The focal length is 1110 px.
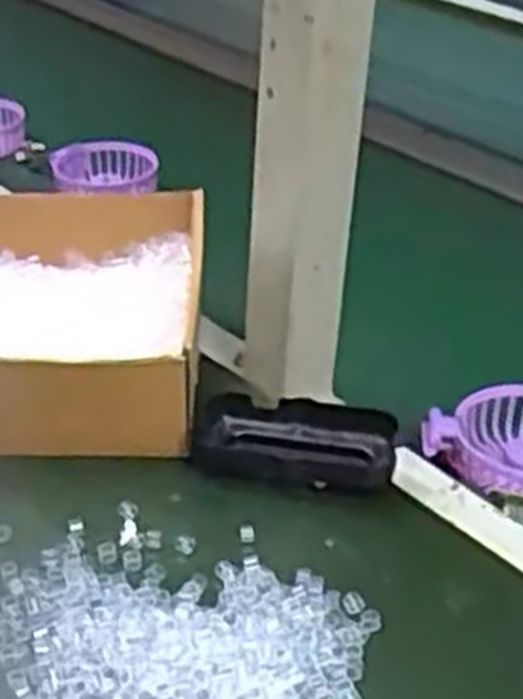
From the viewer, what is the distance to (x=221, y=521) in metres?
0.580

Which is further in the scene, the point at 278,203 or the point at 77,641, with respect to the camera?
the point at 278,203

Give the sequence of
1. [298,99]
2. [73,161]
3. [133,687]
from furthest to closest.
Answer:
[73,161], [298,99], [133,687]

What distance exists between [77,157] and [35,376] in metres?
0.451

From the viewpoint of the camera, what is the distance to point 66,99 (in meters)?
1.441

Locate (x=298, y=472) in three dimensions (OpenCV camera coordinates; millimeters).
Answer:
(20, 67, 603)

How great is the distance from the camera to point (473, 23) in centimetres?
134.7

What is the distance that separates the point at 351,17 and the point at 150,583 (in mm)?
295

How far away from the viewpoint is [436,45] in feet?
4.139

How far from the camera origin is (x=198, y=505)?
590mm

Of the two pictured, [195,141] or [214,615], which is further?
[195,141]

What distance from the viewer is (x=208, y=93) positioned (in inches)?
55.82

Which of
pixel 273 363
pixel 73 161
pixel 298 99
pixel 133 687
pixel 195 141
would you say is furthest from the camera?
pixel 195 141

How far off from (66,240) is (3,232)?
0.042 m

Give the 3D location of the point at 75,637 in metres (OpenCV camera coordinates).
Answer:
(-0.086, 0.133, 0.500)

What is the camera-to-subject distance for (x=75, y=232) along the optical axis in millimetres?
737

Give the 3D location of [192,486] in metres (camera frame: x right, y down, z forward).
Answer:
(-0.037, 0.075, 0.603)

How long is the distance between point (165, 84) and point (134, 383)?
35.79 inches

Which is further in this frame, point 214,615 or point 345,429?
point 345,429

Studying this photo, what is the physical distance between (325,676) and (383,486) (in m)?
0.134

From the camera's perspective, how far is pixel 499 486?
63.2 cm

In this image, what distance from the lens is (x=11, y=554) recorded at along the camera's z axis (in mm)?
553

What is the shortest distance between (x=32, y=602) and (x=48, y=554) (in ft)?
0.106
